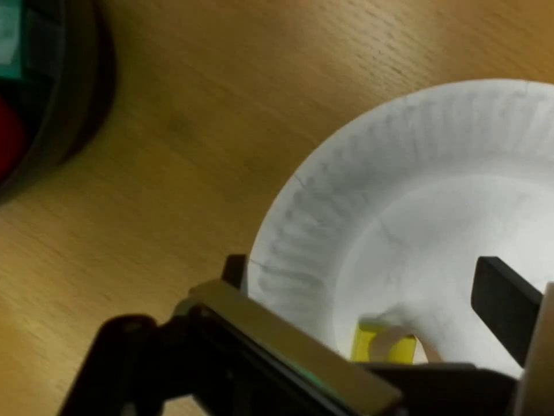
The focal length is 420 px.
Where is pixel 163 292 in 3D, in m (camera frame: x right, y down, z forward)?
(-0.061, 0.045, 0.229)

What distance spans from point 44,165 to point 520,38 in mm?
219

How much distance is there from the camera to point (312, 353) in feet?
0.288

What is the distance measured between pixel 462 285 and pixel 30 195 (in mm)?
231

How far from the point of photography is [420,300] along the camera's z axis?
8.38 inches

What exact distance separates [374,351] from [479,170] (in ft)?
0.338

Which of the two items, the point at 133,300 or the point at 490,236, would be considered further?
the point at 133,300

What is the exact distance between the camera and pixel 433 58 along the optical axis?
0.667 ft

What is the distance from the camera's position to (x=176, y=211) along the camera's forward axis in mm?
224

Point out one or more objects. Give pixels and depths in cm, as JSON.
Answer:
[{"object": "yellow block", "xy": [364, 340], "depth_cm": 21.6}]

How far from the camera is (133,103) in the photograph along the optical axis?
0.723 ft

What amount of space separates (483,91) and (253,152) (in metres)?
0.111

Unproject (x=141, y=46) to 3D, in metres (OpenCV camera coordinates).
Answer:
(-0.069, -0.082, 0.217)

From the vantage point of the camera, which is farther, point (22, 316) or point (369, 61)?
point (22, 316)

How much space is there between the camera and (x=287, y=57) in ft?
0.690

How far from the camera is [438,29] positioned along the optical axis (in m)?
0.202

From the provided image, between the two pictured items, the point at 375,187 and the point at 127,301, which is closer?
the point at 375,187

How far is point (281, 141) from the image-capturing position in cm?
21.4
